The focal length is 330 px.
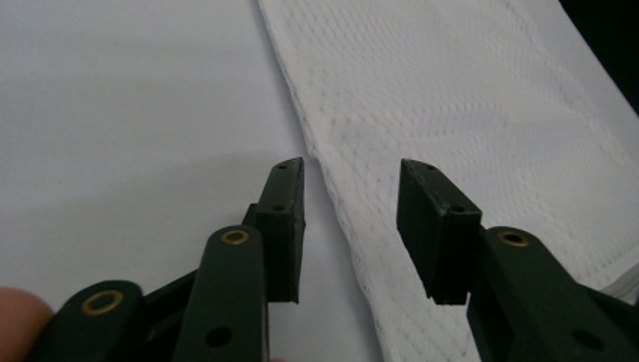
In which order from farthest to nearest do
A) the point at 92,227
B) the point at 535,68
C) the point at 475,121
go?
the point at 535,68
the point at 475,121
the point at 92,227

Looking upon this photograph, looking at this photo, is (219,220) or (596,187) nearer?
(219,220)

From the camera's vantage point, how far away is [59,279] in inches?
3.32

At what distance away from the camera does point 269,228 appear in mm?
74

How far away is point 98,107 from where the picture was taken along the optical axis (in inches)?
4.12

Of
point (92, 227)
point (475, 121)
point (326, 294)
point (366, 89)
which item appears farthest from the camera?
point (475, 121)

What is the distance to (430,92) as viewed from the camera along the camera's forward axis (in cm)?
19.4

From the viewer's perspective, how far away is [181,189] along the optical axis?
0.349 feet

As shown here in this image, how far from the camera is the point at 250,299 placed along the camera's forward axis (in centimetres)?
5.4

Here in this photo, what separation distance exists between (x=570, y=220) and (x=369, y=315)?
6.87 inches

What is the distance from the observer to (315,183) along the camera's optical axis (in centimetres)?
13.3

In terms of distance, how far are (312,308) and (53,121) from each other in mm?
100

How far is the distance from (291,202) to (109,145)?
6.6 cm

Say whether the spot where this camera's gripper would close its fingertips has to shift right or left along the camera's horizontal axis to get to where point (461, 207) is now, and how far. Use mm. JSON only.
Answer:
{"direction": "right", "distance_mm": 23}

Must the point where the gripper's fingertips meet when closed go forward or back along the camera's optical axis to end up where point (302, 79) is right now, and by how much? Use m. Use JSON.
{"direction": "forward", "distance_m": 0.037}

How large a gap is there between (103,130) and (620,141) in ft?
1.337

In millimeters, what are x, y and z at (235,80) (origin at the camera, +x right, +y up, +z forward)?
(-33, 41, 133)

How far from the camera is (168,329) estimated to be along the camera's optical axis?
6.2 cm

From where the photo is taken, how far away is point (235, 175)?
11.7cm

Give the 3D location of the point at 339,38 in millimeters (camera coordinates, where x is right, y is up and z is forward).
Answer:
(12, 77, 176)

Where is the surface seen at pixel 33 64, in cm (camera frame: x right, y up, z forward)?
(-8.9, 3.6, 10.1)

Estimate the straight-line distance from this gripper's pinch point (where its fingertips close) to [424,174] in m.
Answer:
0.029

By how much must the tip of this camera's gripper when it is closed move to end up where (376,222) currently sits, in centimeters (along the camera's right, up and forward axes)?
(1.2, -1.0, 1.6)

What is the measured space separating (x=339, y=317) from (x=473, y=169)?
120mm

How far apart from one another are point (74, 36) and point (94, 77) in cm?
1.7

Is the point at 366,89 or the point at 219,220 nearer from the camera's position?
the point at 219,220
